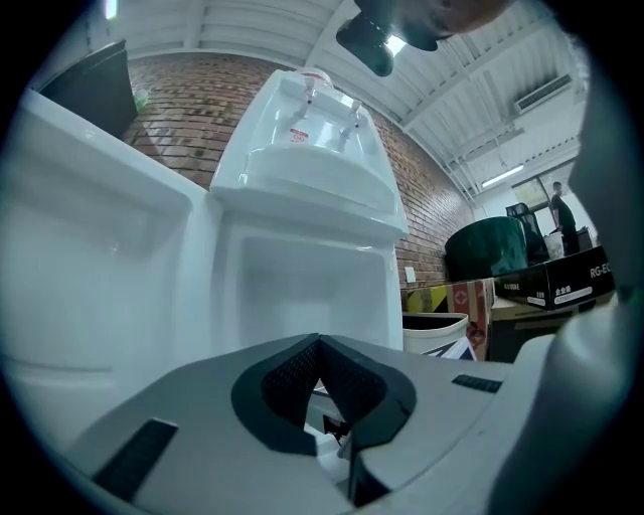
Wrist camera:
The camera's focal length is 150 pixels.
Q1. what's the real distance pixel column 306, row 311 to pixel column 253, row 341
(A) 13.2 cm (B) 6.4 cm
A1. (A) 13.2 cm

Q2. what's the real distance pixel column 275, row 152 to pixel column 342, row 307
(A) 69.5 cm (B) 146.5 cm (C) 15.7 cm (D) 33.0 cm
A2. (D) 33.0 cm

Q3. what's the real distance pixel column 219, row 348 to pixel column 268, row 322
(A) 18.4 cm (B) 57.4 cm (C) 32.5 cm (D) 101.4 cm
A3. (A) 18.4 cm

Q4. In this picture, how far from the camera is pixel column 268, row 322?
(A) 42.5 cm (B) 29.4 cm
A4. (B) 29.4 cm

